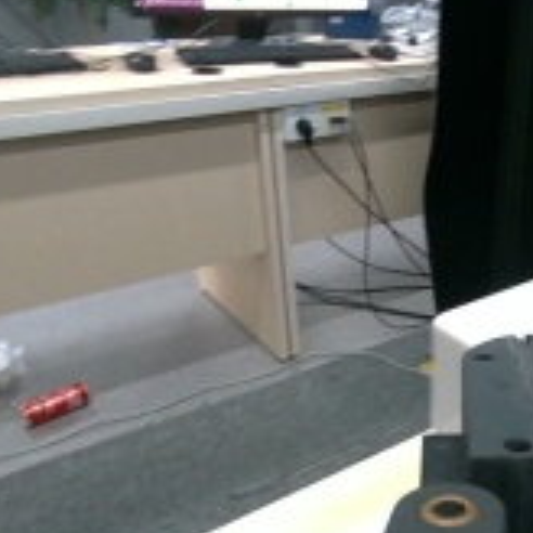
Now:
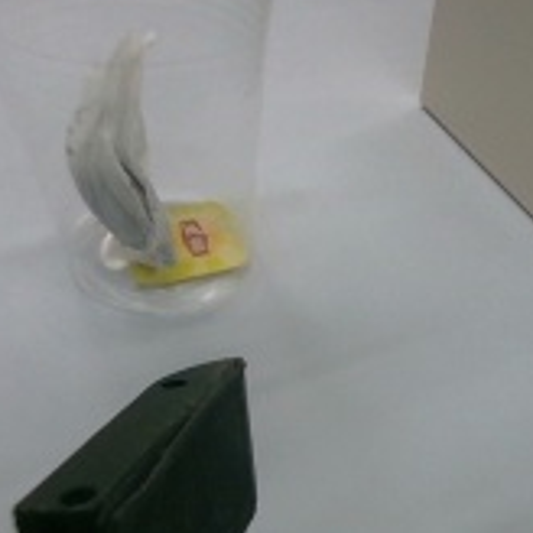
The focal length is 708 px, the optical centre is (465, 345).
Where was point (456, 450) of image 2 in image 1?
out of view
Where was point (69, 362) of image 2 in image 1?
out of view
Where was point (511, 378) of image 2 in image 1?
out of view
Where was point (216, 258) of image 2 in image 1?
out of view
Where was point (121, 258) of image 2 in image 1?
out of view
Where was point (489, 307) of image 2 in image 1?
out of view
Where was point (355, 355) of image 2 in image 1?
out of view
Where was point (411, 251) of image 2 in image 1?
out of view
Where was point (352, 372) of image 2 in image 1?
out of view
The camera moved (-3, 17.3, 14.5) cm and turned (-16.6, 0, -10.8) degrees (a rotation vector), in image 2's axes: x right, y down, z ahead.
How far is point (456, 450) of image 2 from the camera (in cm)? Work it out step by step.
Same point in image 1: out of view, so can't triangulate
Depth by eye ≈ 17.8 cm
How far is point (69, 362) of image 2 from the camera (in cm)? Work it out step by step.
Same point in image 1: out of view, so can't triangulate
Depth by eye ≈ 17.5 cm
